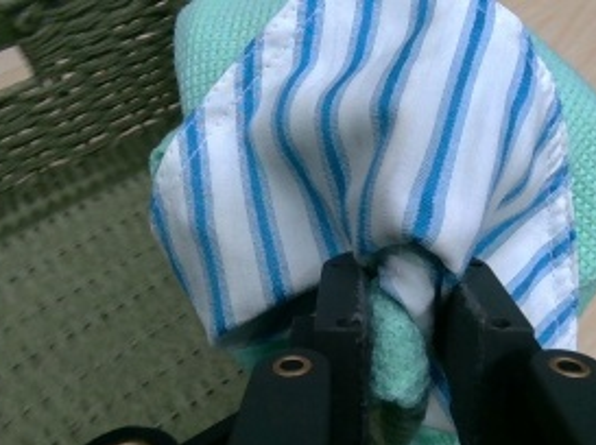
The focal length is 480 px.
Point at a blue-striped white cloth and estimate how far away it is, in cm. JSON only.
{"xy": [367, 145], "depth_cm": 9.1}
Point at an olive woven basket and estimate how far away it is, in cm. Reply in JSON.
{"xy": [53, 350], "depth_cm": 27.0}
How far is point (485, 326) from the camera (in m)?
0.076
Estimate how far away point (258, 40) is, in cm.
11.1
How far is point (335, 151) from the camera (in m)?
0.096
